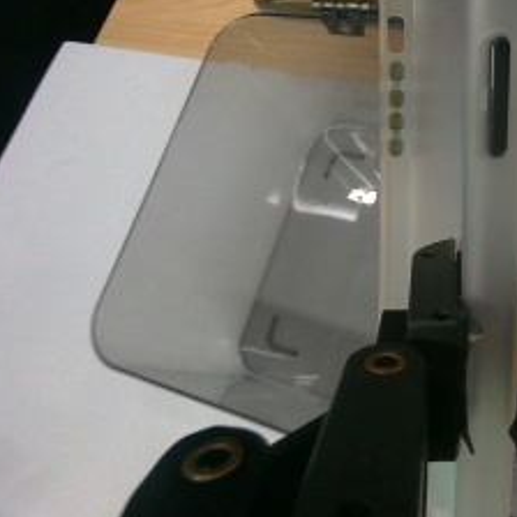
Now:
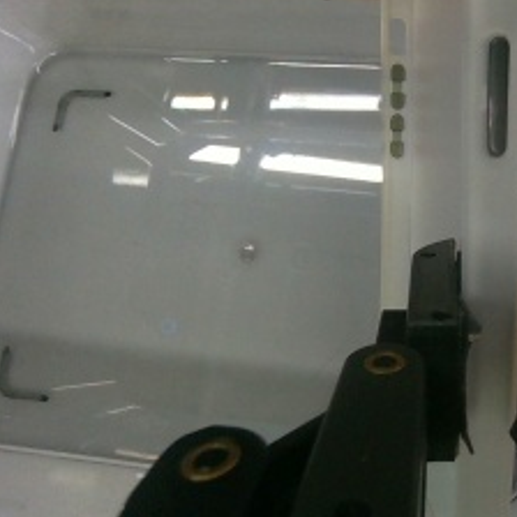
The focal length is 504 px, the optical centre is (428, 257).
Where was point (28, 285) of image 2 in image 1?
[294, 277]
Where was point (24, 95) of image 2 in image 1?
[309, 152]
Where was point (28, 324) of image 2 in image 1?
[291, 303]
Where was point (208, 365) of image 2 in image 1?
hidden
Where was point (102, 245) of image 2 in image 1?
[345, 257]
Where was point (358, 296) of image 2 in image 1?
out of view
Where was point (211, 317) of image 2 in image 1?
hidden
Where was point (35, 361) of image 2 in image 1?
[292, 328]
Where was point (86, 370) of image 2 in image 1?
[323, 340]
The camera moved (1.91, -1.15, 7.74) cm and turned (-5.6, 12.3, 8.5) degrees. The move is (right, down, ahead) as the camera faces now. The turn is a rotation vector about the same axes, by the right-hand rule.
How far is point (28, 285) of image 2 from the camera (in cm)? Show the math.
In image 1: (294, 277)
Lens distortion: small
Corrected for the turn = (294, 277) rotated by (5.6, -12.3, -8.5) degrees = (171, 257)
Disparity in x = 171 - 28 = 143 px
Pixels from centre = 171 - 428 = -257 px
Depth = (focal length · move right - pixels from centre · move ahead) / disparity = (504 · 1.91 - (-257) · 7.74) / 143 = (962.64 - (-1989.18)) / 143 = 2951.82 / 143 = 20.6 cm
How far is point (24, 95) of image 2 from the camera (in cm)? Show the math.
In image 1: (309, 152)
Lens distortion: small
Corrected for the turn = (309, 152) rotated by (5.6, -12.3, -8.5) degrees = (162, 118)
Disparity in x = 162 - 24 = 138 px
Pixels from centre = 162 - 428 = -266 px
Depth = (focal length · move right - pixels from centre · move ahead) / disparity = (504 · 1.91 - (-266) · 7.74) / 138 = (962.64 - (-2058.84)) / 138 = 3021.48 / 138 = 21.9 cm
